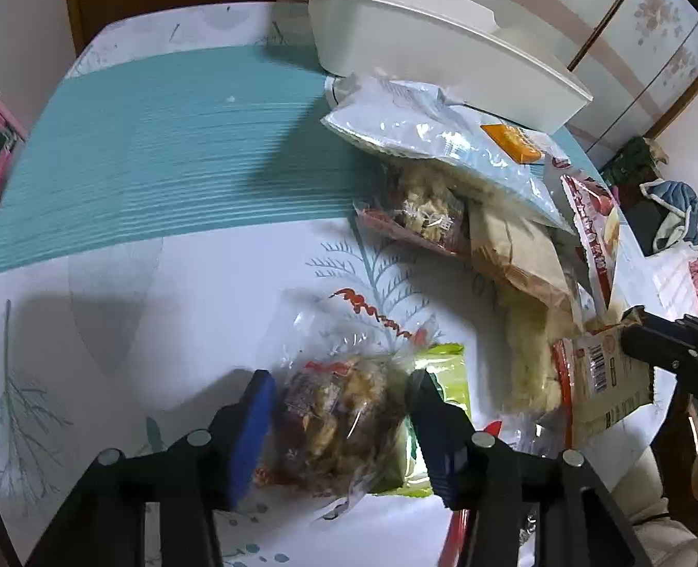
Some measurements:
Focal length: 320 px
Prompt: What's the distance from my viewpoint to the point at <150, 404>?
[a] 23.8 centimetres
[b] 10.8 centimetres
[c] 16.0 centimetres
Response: b

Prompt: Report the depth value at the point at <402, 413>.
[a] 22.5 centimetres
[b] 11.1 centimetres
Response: b

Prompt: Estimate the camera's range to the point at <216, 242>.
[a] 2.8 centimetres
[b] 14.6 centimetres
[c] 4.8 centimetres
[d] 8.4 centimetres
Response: b

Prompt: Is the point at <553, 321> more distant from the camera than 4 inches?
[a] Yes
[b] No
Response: a

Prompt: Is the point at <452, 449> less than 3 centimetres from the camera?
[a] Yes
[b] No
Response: b

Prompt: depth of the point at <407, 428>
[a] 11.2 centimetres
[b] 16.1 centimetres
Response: a

